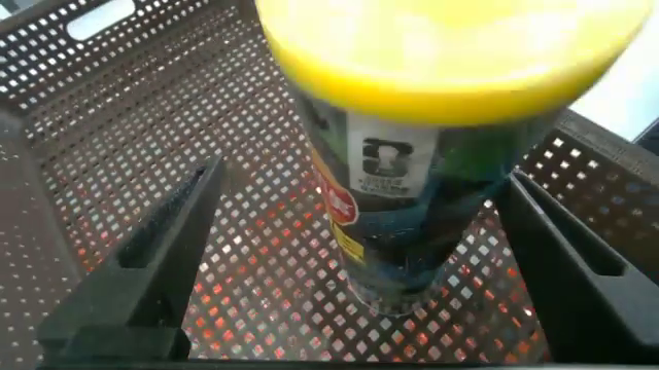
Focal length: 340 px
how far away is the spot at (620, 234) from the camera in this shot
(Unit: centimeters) 20.7 centimeters.
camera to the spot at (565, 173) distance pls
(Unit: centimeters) 22.0 centimeters.
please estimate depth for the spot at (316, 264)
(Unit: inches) 9.6 inches.
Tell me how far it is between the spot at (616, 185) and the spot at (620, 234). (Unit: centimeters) 3.2 centimeters.
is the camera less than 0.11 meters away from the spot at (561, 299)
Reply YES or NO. YES.
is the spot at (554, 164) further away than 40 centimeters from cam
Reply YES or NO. NO.
